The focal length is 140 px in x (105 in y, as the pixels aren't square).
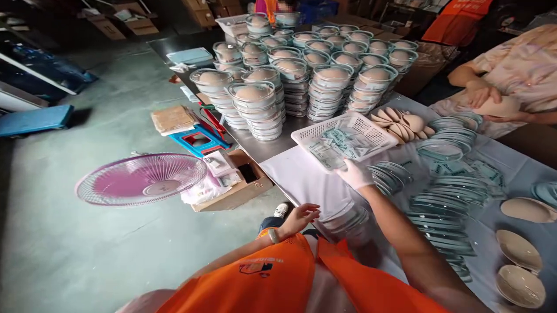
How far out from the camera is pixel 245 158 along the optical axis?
1.030m

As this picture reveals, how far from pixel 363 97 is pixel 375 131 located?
21.1 centimetres

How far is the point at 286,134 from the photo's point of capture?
0.900 metres

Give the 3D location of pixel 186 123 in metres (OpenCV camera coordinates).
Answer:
(-0.759, -0.366, 1.300)

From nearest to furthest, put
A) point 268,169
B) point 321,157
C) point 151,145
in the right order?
point 321,157
point 268,169
point 151,145

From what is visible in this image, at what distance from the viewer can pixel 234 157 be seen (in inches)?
42.03

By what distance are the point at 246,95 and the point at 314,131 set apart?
35.1cm

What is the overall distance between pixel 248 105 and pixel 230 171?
0.605m

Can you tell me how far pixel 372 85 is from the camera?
1.684ft

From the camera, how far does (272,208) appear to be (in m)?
1.263

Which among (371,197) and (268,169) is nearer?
(371,197)

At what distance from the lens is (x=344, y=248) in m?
0.388

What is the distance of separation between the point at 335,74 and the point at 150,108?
8.450 ft

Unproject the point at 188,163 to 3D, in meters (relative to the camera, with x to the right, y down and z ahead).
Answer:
(-0.428, 0.049, 0.747)

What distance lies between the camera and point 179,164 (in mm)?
714

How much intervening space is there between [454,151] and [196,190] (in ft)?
4.646

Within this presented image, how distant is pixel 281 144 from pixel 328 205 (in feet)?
1.887

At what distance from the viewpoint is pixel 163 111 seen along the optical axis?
1.346 meters

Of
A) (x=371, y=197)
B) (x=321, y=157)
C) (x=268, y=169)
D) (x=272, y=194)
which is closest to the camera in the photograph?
(x=371, y=197)

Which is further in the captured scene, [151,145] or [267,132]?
[151,145]

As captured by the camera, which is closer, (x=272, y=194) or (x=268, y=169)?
(x=268, y=169)

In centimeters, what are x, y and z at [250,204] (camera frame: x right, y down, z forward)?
(-24.6, 58.5, 132.2)

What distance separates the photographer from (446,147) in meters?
0.571
